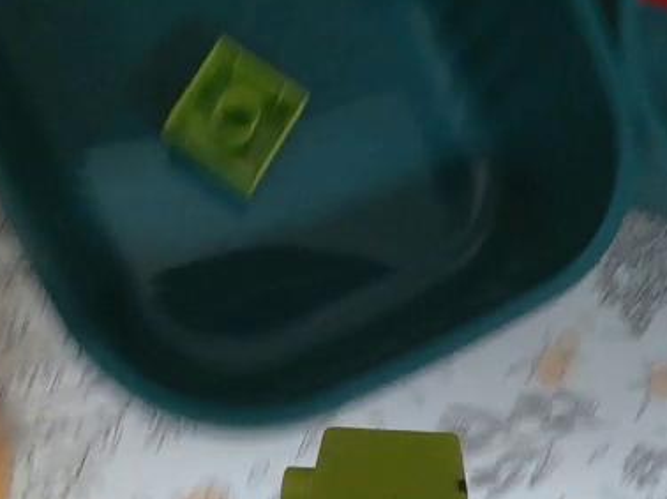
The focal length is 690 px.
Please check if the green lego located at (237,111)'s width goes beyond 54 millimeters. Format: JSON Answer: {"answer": false}
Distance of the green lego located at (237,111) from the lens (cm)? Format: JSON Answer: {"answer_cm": 20.8}
